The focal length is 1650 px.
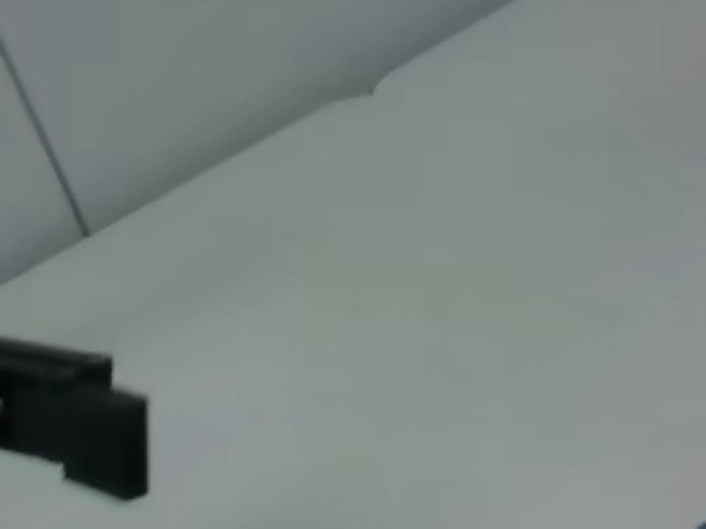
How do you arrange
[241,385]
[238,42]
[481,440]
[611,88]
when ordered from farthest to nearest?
[238,42]
[611,88]
[241,385]
[481,440]

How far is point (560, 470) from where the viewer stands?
54.0 centimetres

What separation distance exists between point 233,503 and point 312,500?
0.114 feet

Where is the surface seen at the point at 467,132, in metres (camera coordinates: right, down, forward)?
(0.058, -0.067, 0.848)

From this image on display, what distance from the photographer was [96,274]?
866 millimetres

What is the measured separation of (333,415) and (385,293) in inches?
3.80

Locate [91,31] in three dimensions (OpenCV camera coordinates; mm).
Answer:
(-148, -132, 923)

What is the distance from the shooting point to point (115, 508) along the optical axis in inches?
24.67

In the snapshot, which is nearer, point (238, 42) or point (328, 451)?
point (328, 451)

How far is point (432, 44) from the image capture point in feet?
3.364

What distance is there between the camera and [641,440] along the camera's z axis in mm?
539

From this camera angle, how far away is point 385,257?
0.747m

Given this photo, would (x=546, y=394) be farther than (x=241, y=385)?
No

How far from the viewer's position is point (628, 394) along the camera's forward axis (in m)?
0.566

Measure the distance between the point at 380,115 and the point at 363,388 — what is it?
12.37 inches

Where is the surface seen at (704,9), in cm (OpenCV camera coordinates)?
(18.1, -13.3, 88.0)

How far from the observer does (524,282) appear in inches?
26.51

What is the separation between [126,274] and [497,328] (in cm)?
26.7

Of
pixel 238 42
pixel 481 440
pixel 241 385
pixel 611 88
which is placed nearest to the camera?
pixel 481 440

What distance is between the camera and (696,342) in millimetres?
581

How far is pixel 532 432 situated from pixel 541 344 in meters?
0.062

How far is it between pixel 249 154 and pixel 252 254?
0.520 ft
